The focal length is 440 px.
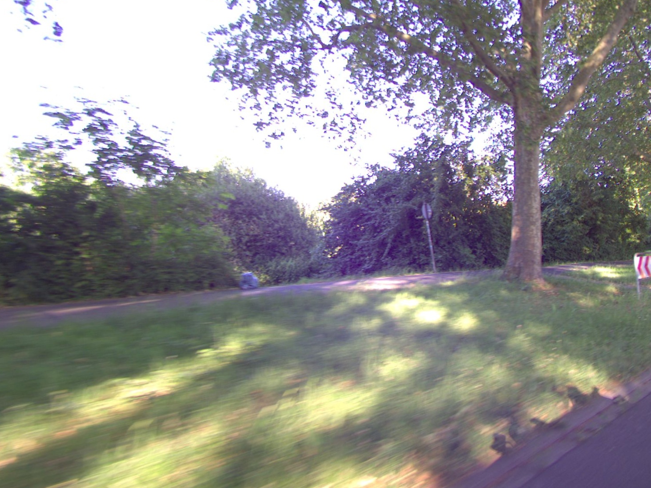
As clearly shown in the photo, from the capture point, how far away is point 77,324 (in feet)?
19.7

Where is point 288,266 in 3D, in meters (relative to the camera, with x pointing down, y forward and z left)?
(1.12, 22.49, 1.87)

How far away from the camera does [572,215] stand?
27.7 metres

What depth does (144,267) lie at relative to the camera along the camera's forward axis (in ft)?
34.4

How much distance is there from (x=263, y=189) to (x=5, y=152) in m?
17.3

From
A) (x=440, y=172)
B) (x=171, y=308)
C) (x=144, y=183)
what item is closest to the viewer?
(x=171, y=308)

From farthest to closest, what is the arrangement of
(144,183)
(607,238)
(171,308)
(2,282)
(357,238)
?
1. (607,238)
2. (357,238)
3. (144,183)
4. (2,282)
5. (171,308)

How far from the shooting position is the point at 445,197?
19.8 metres

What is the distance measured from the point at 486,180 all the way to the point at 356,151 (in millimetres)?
9244

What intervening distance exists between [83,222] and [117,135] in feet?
8.36

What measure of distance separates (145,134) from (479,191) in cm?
1661

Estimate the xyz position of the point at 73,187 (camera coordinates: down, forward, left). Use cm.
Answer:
(-128, 1064, 594)

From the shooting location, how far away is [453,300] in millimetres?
8470

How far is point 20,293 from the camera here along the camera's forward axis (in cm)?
873

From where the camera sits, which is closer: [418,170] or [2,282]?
[2,282]

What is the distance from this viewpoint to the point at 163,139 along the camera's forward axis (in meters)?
10.9

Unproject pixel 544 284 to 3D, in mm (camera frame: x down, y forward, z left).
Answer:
(982, 11112, -5604)

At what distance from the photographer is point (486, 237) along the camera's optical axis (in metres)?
20.5

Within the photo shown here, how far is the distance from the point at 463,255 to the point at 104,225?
595 inches

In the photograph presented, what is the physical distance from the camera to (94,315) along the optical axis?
21.8 ft

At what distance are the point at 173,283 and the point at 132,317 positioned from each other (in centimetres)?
415

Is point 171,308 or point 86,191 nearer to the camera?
point 171,308
